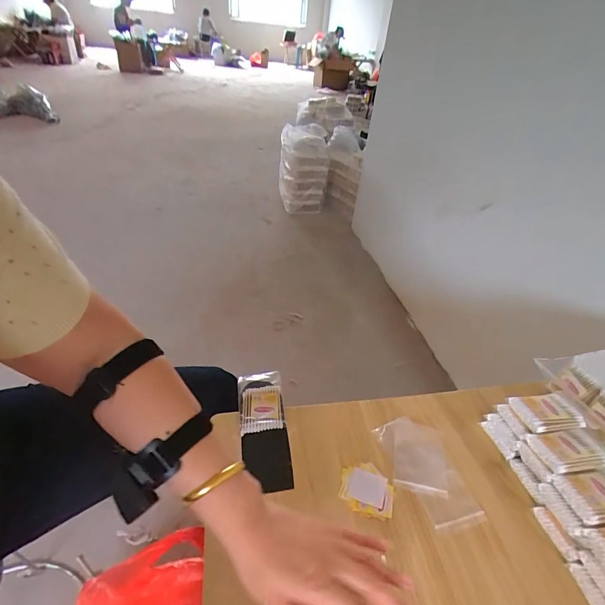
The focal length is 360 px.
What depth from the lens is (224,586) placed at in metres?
0.34

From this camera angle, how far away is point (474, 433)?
0.52m

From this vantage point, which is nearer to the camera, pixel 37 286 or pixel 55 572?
pixel 37 286

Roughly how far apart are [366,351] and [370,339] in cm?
6.6

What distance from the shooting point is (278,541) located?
1.072ft

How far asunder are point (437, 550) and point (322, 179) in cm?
211.8

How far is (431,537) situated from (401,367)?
887 millimetres

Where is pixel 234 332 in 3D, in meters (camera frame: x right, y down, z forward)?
(-0.294, 0.128, 1.561)

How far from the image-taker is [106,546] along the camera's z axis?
2.631ft

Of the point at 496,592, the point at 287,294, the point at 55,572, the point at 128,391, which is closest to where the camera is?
the point at 128,391

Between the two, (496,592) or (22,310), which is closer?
(22,310)

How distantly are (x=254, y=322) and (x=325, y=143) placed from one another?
1.56 meters

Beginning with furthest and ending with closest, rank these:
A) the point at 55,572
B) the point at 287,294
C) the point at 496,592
the point at 287,294 > the point at 55,572 > the point at 496,592

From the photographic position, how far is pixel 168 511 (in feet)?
2.76

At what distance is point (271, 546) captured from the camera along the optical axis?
0.32 m

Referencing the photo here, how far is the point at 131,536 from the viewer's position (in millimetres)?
816

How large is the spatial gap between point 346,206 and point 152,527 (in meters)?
2.02

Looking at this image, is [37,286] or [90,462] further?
[90,462]

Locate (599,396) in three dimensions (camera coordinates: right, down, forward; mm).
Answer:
(429, 136, 522)

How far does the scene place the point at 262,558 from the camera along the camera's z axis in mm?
316

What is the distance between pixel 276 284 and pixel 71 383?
1.49 metres

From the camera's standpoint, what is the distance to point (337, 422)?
519 mm

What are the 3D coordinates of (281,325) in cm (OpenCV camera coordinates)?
(-8.4, 9.2, 145.7)
